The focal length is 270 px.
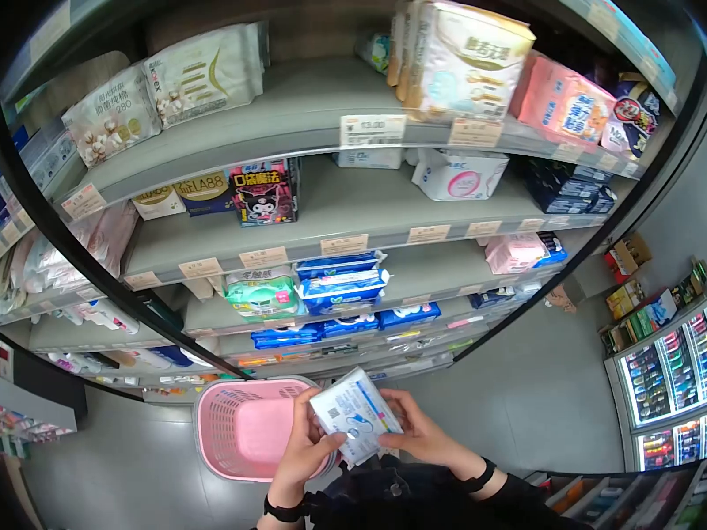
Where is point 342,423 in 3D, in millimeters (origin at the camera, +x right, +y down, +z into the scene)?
(-16, 198, 301)

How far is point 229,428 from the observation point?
73.4 centimetres

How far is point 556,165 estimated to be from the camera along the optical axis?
322mm

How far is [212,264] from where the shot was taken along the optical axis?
0.30 m

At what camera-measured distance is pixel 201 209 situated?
334 mm

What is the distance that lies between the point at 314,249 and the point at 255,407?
75.7 cm

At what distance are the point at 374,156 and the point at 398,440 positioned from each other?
392mm

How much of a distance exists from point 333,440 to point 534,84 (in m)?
0.48

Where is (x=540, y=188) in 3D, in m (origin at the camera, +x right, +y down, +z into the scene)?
(0.314, -0.135, 0.369)

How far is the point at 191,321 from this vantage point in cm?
45.7

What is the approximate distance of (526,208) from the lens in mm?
372

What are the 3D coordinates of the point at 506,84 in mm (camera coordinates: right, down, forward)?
(125, -155, 163)

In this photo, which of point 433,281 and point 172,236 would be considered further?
point 433,281

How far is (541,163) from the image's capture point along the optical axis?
34.8cm

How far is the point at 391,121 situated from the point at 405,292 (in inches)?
13.67

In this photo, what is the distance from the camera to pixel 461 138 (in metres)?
0.21

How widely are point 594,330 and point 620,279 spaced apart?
2.169 ft

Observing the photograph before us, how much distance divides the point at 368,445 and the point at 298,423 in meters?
0.10

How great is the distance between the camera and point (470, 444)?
133.3 centimetres
